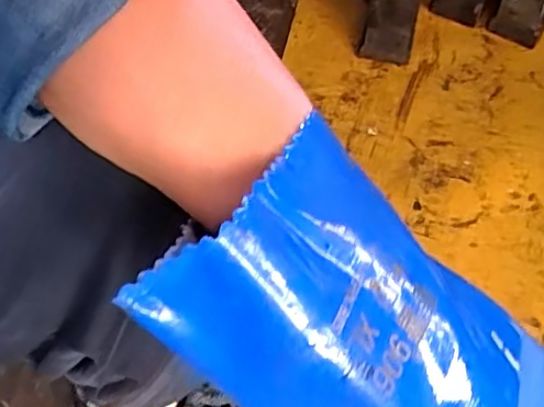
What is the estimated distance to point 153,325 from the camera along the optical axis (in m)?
0.169

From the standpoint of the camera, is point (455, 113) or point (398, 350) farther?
point (455, 113)

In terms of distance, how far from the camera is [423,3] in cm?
97.6

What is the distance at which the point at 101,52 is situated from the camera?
0.216m

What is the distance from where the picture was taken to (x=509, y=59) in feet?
2.890

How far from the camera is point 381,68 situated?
917 millimetres

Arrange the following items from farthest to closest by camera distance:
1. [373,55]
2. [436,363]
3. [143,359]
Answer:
1. [373,55]
2. [143,359]
3. [436,363]

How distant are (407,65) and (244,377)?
2.657ft

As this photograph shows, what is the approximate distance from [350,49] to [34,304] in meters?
0.744

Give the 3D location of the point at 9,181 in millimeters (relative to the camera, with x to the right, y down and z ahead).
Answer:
(-113, -10, 275)

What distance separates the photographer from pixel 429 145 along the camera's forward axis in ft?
2.724

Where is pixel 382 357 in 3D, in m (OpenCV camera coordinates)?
(0.031, 0.043, 0.174)

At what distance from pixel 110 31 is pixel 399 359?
0.144 metres

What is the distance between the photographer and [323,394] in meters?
0.170

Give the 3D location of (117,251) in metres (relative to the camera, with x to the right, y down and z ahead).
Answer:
(-0.063, 0.020, 0.261)

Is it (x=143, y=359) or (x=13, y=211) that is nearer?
(x=13, y=211)

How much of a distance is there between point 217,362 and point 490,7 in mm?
840

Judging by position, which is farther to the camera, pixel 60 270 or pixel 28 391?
pixel 28 391

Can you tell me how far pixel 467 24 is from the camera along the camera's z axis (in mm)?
929

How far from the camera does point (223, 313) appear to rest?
0.163 meters

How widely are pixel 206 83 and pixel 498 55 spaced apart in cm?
78.2

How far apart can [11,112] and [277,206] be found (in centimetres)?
11.8

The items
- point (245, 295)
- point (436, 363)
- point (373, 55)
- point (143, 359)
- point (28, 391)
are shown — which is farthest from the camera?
point (373, 55)
